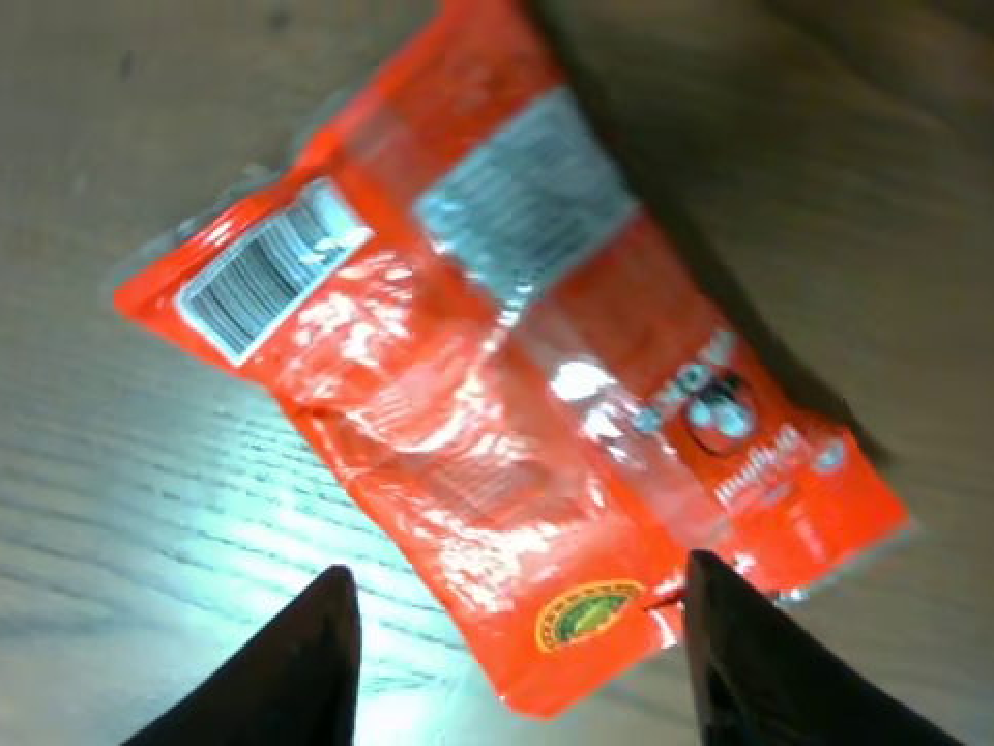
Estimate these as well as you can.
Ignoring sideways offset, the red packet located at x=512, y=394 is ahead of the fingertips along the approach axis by 5.9 centimetres.
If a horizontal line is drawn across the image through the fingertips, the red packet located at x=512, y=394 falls above it.
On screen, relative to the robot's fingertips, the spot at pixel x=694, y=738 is lower.
